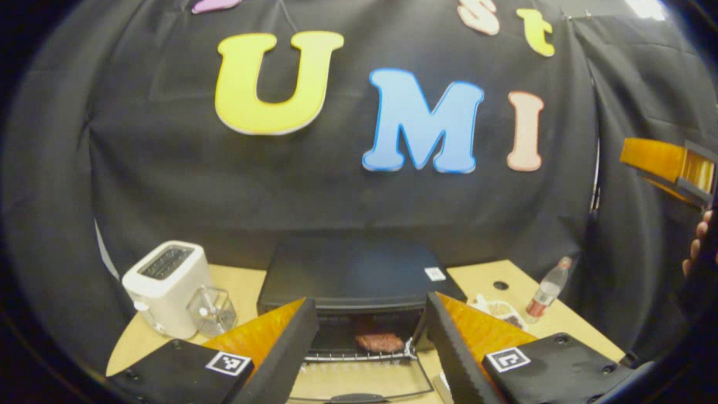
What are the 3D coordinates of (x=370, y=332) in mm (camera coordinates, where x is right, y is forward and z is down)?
(20, 422, 289)

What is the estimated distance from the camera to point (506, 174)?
2.401 feet

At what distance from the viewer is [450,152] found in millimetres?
685

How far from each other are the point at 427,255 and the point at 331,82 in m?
0.548

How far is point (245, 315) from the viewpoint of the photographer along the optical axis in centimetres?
51.6

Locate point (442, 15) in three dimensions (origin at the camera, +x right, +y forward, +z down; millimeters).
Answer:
(267, 547, -680)

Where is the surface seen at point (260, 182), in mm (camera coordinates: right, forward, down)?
(-263, 626, -56)

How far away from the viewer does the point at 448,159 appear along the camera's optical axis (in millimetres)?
690

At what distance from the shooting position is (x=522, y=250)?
86.5 centimetres

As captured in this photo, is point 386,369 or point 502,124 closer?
point 386,369

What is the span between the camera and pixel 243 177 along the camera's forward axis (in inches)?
24.21

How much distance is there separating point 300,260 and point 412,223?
0.381 meters

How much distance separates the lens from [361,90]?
597 millimetres

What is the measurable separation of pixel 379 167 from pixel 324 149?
0.159 m

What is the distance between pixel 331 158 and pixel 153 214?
0.613 meters

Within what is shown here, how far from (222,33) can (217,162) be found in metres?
0.452

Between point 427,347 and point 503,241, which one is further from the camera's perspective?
point 503,241

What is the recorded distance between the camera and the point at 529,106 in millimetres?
667

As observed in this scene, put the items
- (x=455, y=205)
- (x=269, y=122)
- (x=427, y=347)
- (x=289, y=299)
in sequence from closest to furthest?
(x=289, y=299), (x=427, y=347), (x=269, y=122), (x=455, y=205)

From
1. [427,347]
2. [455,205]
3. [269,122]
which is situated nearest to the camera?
[427,347]

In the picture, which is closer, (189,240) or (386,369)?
(386,369)

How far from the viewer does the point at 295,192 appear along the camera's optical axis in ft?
2.132

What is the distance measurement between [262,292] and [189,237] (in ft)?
1.550
